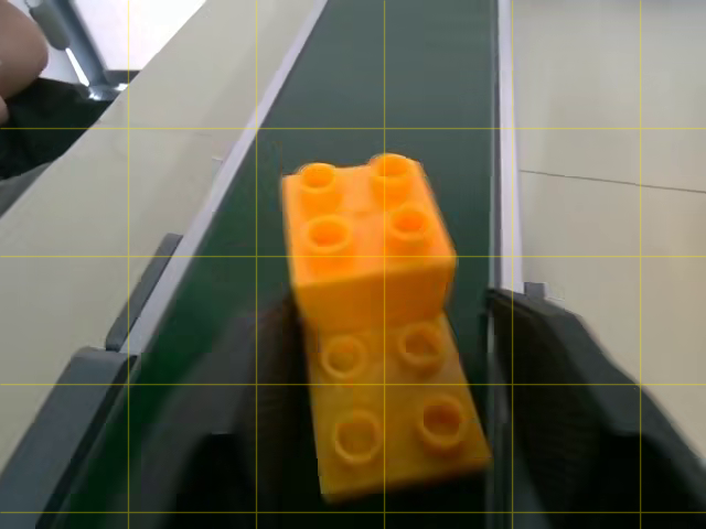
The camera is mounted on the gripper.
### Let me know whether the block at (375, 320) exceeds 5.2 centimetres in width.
no

